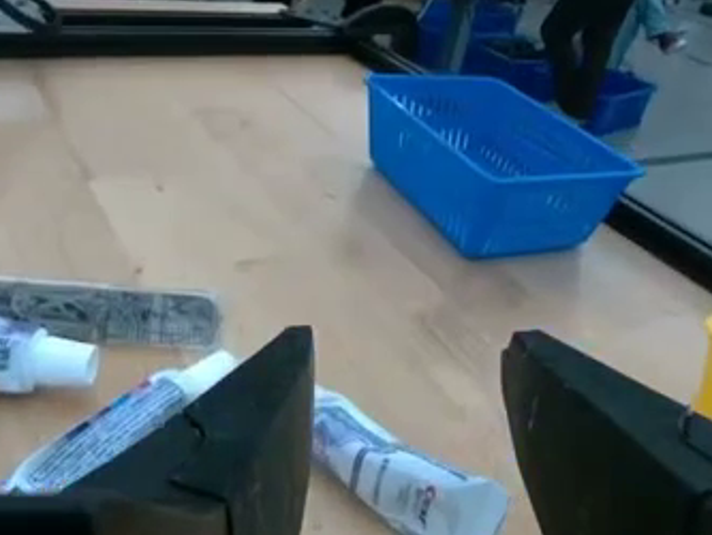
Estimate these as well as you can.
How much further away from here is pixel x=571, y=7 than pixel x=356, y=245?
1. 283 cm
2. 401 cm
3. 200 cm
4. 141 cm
3
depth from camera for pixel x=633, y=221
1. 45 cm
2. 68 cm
1
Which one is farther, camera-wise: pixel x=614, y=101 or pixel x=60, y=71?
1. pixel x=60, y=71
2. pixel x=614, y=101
2
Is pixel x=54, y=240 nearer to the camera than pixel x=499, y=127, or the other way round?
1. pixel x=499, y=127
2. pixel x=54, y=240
2
